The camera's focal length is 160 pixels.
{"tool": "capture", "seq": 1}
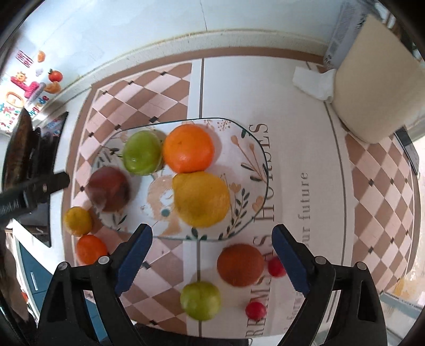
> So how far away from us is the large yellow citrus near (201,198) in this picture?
It's roughly 15.8 centimeters from the lens.
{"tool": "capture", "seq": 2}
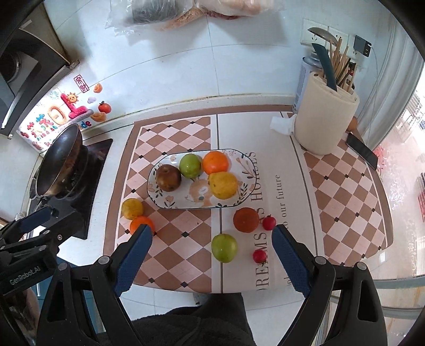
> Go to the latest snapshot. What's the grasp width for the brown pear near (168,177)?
Looks like 6.3 centimeters.
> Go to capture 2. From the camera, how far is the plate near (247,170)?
The depth is 40.0 centimeters.
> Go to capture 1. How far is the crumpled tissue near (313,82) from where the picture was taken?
That's 21.9 centimeters.
